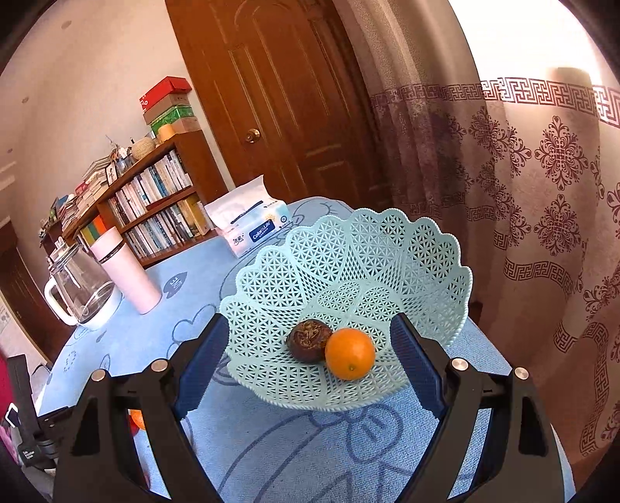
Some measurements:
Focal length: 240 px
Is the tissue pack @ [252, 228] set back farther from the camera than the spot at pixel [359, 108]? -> nope
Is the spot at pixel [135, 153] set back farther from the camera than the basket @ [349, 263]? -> yep
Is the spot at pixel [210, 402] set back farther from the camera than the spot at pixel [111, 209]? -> nope
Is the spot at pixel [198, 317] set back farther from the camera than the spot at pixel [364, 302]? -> yep
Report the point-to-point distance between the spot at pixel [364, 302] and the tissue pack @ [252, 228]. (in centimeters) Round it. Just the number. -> 25
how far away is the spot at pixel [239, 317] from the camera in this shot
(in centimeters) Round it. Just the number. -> 22
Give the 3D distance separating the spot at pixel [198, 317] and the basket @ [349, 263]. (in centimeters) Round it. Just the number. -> 21
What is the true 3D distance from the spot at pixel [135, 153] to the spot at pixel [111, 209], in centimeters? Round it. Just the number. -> 52
